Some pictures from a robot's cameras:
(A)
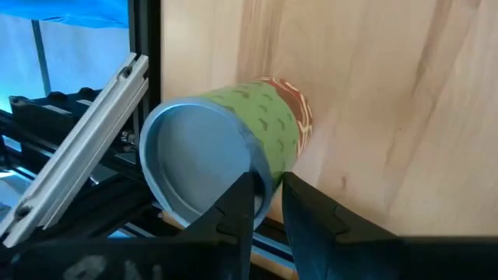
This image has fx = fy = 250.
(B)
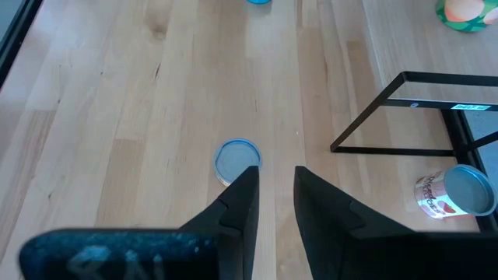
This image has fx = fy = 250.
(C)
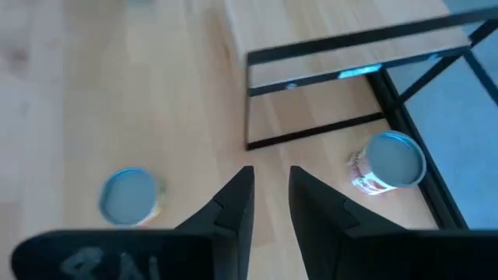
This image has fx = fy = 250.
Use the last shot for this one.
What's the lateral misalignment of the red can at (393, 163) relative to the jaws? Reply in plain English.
Maybe 14.9 centimeters right.

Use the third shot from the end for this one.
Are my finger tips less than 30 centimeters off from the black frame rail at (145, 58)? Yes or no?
Yes.

